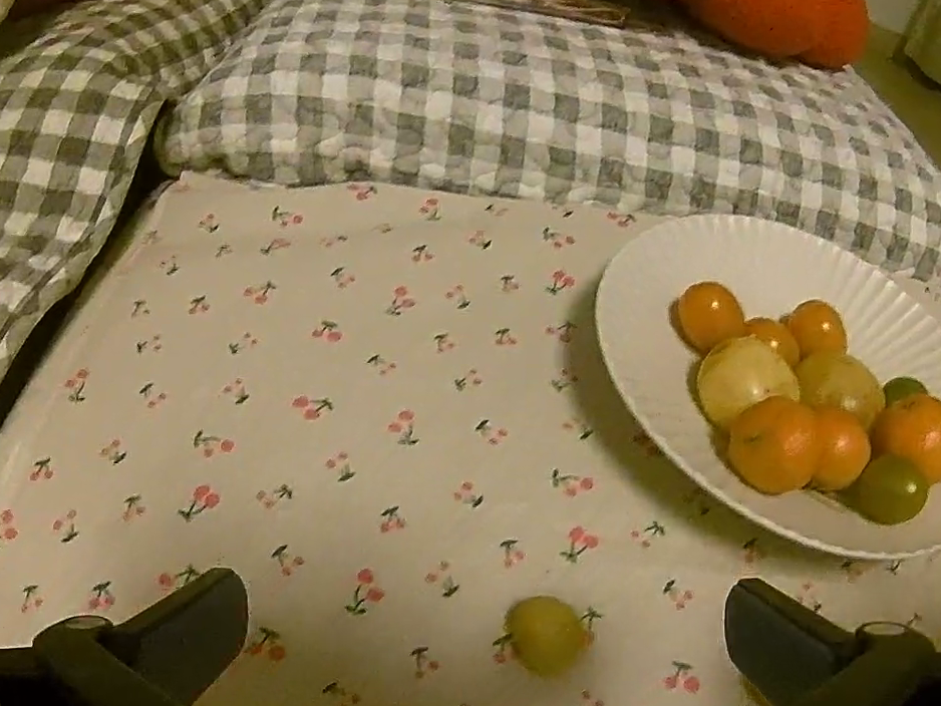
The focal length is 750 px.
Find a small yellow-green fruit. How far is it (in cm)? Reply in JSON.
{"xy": [547, 633], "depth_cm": 24.5}
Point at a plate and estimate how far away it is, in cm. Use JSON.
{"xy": [630, 325], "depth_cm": 32.1}
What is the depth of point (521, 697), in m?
0.25
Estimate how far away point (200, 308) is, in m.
0.34
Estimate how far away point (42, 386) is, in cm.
29.8
